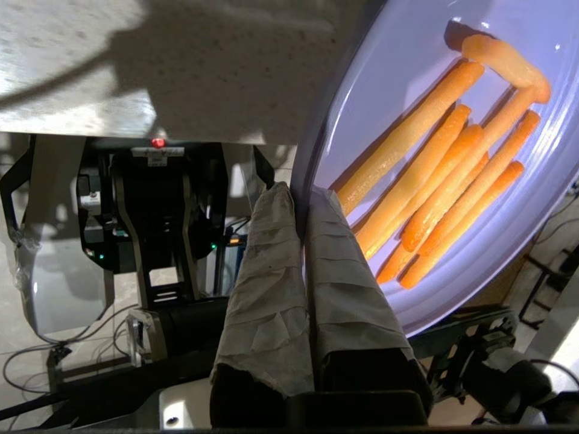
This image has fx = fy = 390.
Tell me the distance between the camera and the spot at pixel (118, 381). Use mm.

351 millimetres

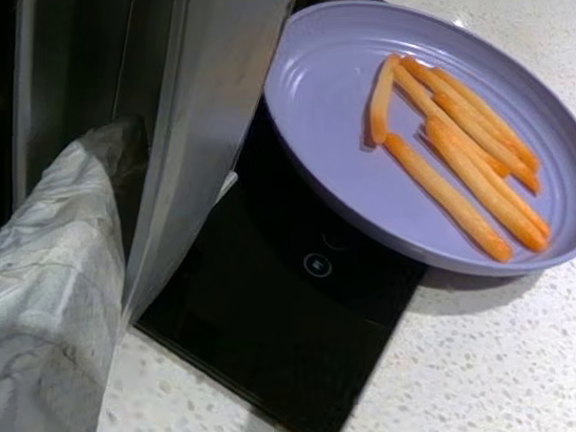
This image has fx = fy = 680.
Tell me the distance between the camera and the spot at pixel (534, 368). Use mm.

302 millimetres

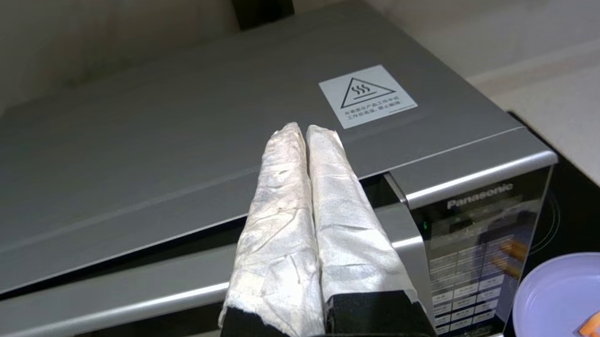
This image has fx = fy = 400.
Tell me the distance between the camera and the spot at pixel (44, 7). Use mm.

510 millimetres

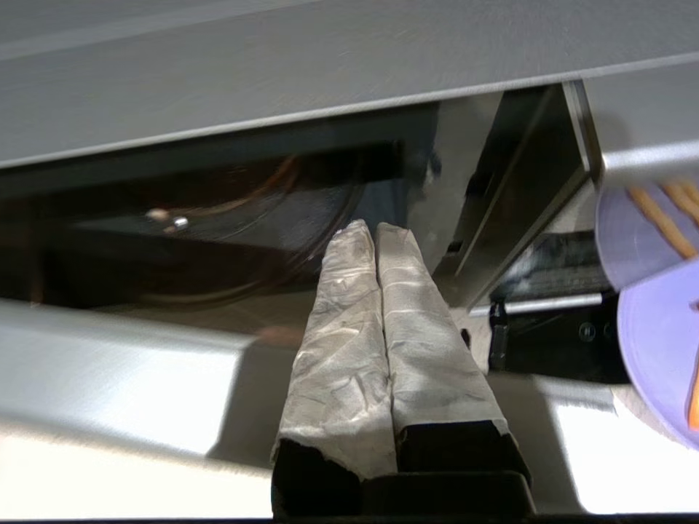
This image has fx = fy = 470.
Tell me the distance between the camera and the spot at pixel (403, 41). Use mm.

140 millimetres

